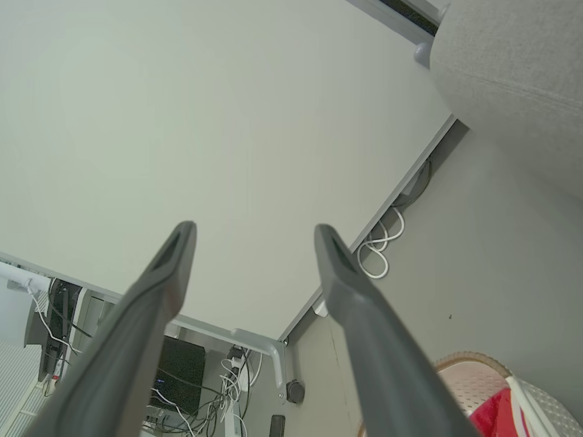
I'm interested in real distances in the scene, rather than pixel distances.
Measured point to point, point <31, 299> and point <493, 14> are 157.2 cm apart.
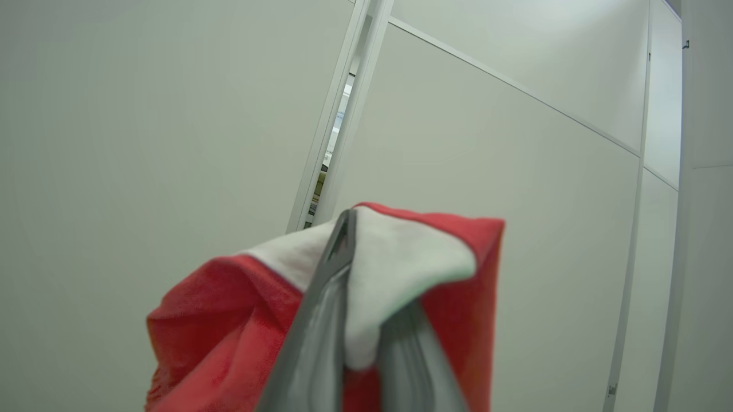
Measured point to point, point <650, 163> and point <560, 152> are 40.4 cm apart.
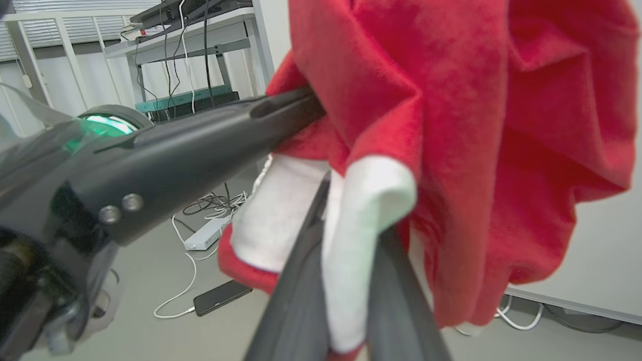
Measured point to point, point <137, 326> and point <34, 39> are 172.1 cm apart.
